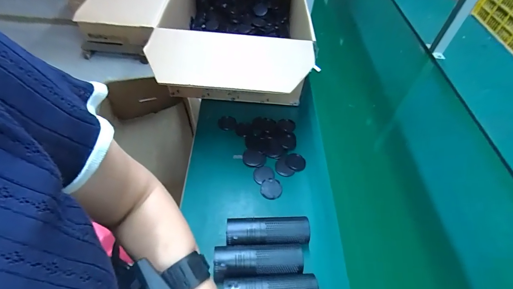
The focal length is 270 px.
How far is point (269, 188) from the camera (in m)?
0.635
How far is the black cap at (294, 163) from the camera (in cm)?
69.2
